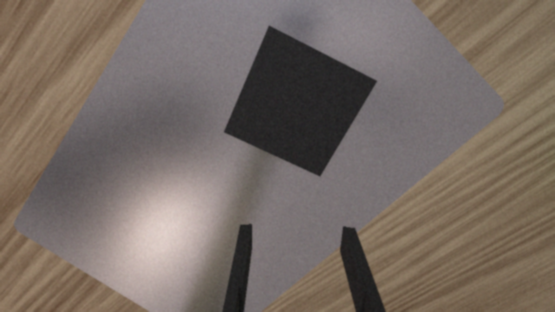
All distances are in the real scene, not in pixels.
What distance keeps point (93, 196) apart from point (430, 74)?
312 mm

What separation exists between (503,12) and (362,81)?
0.104 metres

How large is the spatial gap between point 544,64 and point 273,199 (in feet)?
0.760

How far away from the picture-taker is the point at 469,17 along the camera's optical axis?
21.6 centimetres

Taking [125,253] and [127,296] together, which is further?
[127,296]

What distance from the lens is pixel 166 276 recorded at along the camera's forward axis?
0.326 metres

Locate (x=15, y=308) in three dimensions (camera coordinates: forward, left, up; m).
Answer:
(0.361, 0.306, -0.179)

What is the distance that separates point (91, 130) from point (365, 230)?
0.260 metres

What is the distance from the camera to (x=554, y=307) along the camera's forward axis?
12.21 inches

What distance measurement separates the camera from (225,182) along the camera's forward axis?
278 millimetres

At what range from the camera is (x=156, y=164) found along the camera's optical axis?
0.276m

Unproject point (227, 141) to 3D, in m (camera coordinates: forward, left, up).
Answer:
(0.263, 0.042, 0.012)

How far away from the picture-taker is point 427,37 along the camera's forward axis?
8.76 inches

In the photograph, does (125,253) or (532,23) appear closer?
(532,23)

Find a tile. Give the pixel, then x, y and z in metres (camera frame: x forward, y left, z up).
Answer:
[297,102], at (0.244, -0.016, 0.042)

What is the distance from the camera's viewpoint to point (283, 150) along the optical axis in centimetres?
26.1

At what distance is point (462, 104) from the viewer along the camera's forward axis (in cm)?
23.9

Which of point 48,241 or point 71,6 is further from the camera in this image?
point 48,241
